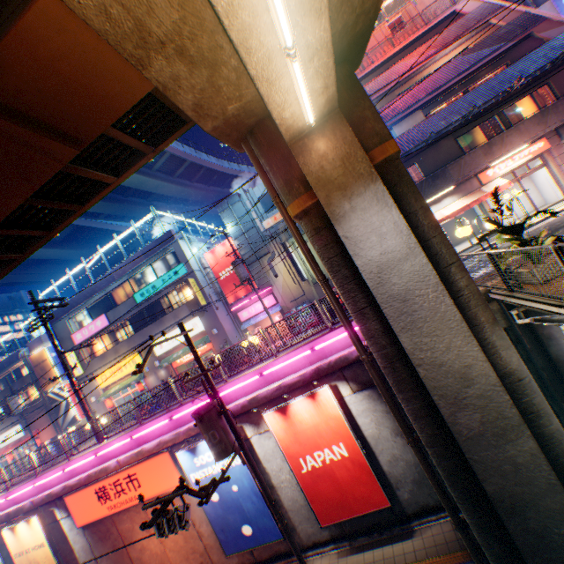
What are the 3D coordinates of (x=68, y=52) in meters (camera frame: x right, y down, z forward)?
(-3.35, -3.60, 4.43)

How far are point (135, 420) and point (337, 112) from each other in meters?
28.2

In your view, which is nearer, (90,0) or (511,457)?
(90,0)

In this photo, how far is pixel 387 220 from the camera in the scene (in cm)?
693

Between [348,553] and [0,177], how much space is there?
14.9 meters

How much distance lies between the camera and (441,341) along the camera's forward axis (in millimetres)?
6781

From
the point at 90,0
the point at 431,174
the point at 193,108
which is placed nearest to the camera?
the point at 90,0

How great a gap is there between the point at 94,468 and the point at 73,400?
23136 millimetres

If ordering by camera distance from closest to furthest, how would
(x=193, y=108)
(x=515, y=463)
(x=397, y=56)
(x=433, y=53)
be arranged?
(x=193, y=108) < (x=515, y=463) < (x=433, y=53) < (x=397, y=56)

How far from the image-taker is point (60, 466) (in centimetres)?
1409

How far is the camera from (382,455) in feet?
32.7

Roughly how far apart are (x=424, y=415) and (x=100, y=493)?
14.7 meters

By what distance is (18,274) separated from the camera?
130 ft

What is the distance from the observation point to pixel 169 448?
11.9 meters

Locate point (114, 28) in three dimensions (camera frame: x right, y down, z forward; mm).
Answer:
(-2207, -3331, 3707)

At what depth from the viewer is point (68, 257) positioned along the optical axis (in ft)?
139

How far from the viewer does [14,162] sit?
223 inches

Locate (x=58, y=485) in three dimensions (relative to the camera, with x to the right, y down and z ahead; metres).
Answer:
(-11.07, 10.07, 13.98)

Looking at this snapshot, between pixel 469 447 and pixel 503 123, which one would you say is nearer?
pixel 469 447

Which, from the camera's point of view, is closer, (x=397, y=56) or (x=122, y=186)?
(x=397, y=56)

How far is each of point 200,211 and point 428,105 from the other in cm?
3779

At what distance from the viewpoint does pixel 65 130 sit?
559 cm

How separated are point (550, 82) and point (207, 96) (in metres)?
22.9
